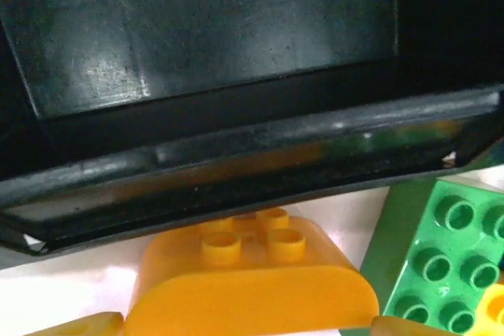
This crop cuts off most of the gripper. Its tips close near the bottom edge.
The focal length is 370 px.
To aim the arm at the green lego located at column 444, row 231, jog it 6 cm to the right and 2 cm up.
To aim the arm at the yellow lego located at column 264, row 273, jog it 0 cm to the right and 2 cm up.
Only counting the approach direction, the green lego located at column 444, row 231 is forward of the fingertip plane by 2 cm.
